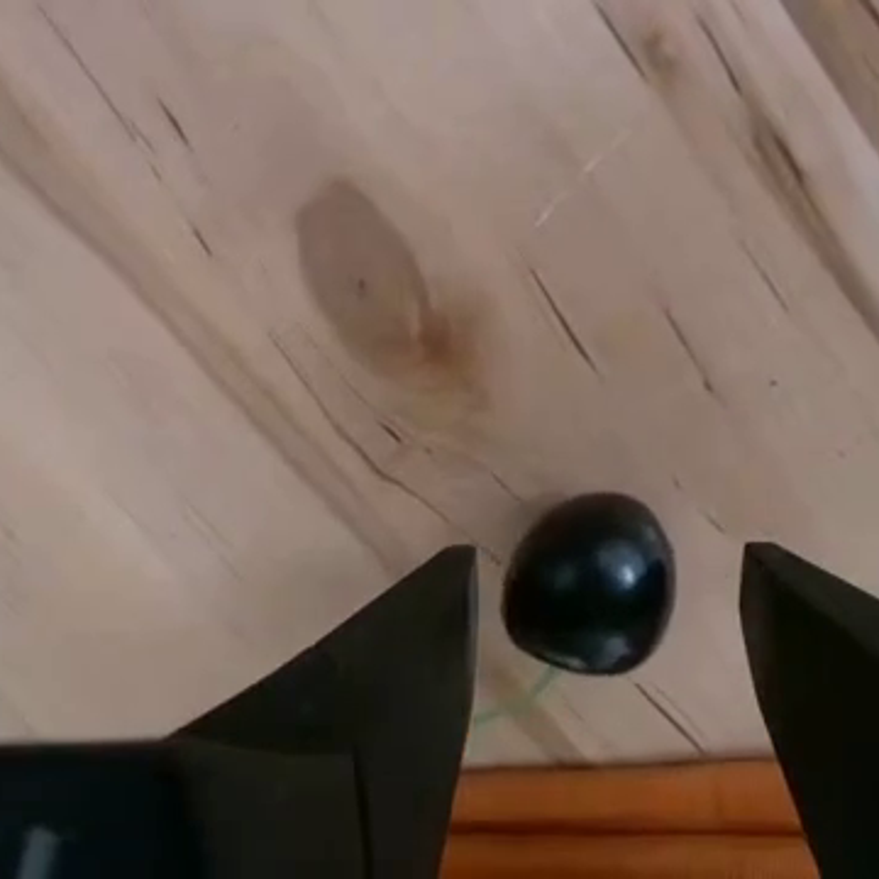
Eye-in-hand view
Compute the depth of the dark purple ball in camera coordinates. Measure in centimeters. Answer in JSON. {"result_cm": 11.0}
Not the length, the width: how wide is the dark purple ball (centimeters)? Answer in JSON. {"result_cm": 2.5}
